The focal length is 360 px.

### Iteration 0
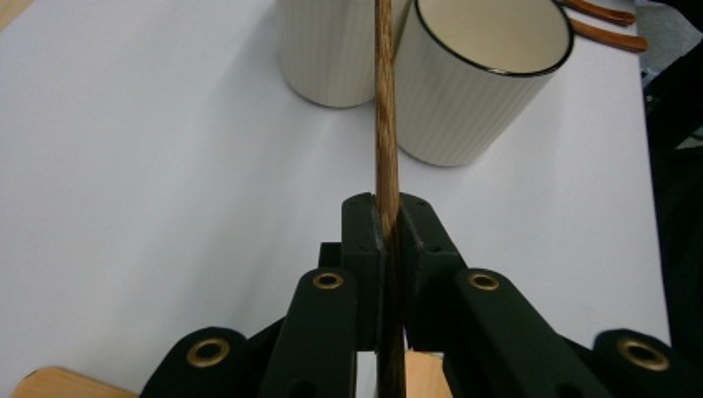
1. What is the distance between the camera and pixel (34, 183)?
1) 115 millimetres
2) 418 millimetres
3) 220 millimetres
3
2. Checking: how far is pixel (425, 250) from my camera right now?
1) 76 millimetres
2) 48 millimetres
1
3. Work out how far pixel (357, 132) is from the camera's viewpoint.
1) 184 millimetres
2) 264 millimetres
2
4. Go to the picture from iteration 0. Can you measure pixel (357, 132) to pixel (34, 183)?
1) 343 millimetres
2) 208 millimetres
2
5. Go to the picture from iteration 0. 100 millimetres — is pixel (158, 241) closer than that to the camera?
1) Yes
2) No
2

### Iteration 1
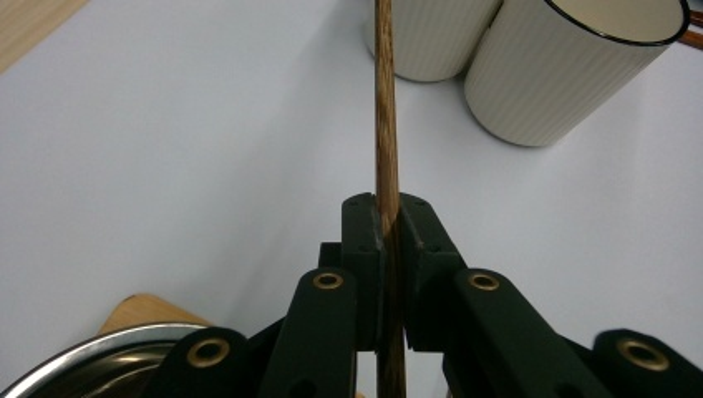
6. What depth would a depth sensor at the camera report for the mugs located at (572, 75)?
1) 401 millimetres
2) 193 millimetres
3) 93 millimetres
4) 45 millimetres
2
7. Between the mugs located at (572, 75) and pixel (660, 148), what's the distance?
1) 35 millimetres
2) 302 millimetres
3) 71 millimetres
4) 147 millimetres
4
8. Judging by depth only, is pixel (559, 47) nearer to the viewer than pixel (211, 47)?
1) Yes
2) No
1
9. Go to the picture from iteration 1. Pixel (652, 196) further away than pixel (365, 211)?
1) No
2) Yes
2
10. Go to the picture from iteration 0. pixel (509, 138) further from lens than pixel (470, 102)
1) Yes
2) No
1
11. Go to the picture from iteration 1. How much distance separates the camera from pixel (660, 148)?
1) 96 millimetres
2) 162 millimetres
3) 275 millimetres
3
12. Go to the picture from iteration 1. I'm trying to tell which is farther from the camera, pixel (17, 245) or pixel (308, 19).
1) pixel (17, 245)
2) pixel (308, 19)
2
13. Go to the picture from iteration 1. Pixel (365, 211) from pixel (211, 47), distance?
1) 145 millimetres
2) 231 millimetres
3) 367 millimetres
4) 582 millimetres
2
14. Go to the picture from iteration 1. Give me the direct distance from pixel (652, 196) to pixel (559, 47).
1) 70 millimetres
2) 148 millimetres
2
